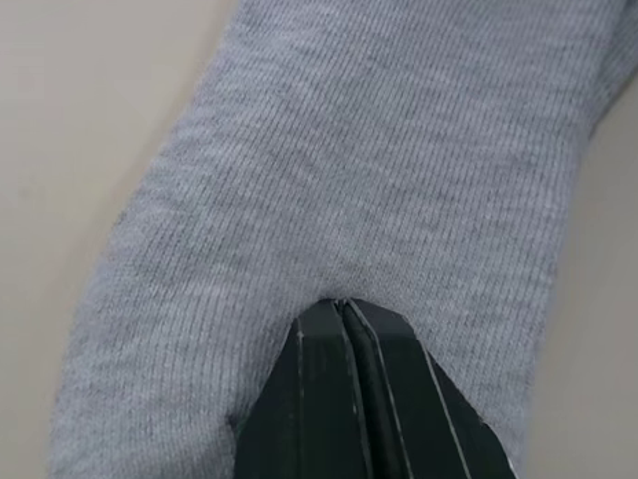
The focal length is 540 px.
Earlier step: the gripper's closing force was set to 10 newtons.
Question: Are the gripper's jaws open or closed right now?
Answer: The gripper is closed, or very nearly so.

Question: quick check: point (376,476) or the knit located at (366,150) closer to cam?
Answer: point (376,476)

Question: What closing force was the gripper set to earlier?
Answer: It was set to 10 newtons.

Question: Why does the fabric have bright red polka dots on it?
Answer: It has no dots; it's plain grey.

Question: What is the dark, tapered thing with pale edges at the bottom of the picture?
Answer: The gripper's fingers.

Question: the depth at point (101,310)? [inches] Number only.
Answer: 3.3

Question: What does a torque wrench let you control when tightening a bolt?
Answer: How much twisting force is applied.

